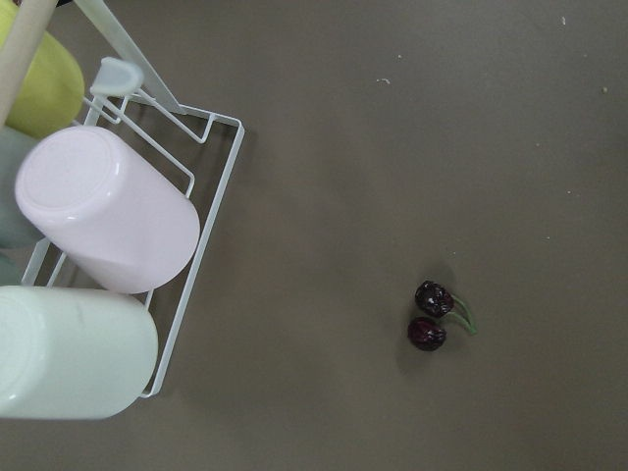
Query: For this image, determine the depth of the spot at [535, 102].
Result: Depth: 38.1 cm.
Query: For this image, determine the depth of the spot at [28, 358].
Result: Depth: 19.7 cm.
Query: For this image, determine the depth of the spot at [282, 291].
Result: Depth: 35.9 cm.
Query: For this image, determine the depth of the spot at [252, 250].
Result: Depth: 36.7 cm.
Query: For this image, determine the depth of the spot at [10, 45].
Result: Depth: 21.8 cm.
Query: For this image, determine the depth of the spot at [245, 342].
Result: Depth: 35.2 cm.
